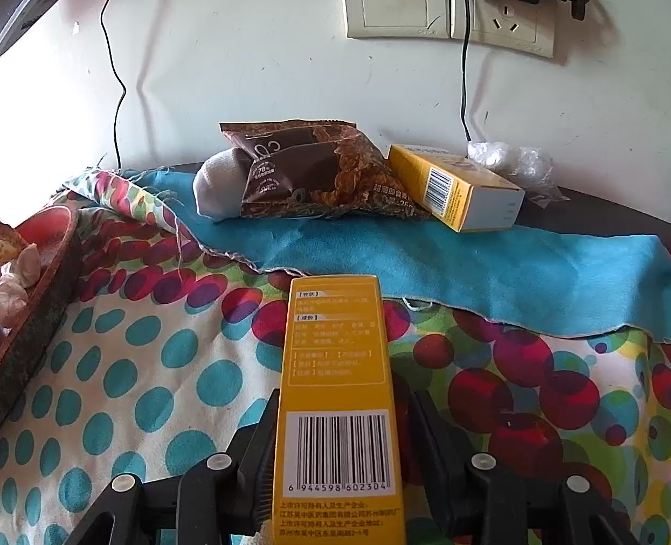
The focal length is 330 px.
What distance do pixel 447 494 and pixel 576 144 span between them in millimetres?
281

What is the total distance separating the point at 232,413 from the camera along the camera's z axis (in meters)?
0.118

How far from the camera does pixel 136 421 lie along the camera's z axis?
0.119 metres

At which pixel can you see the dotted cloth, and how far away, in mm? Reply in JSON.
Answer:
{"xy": [135, 379], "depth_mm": 135}

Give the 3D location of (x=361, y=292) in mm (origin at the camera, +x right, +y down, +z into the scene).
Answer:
(9, 7, 112)

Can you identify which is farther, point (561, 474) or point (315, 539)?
point (561, 474)

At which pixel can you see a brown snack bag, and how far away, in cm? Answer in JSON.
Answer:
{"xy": [308, 175], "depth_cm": 17.8}

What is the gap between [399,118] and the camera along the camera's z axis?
260mm

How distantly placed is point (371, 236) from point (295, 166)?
0.059 m

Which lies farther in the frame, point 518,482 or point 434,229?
point 434,229

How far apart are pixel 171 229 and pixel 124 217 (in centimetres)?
8.2

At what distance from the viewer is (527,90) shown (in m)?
0.199

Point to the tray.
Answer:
(11, 357)

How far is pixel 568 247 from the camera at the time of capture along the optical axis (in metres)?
0.161

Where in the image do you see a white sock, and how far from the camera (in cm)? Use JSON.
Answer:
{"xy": [216, 190], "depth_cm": 19.4}

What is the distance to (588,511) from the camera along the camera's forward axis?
0.044m

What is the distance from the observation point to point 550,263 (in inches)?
6.19

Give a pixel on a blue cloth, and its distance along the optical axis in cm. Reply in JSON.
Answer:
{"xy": [458, 255], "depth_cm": 17.1}

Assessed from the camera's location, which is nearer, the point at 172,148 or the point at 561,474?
the point at 561,474

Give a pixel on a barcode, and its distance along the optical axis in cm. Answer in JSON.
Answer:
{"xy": [339, 454], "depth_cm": 7.3}

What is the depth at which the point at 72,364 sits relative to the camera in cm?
14.6

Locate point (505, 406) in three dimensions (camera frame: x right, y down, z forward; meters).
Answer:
(0.065, 0.050, 0.107)

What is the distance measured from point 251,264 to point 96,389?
4.40 inches
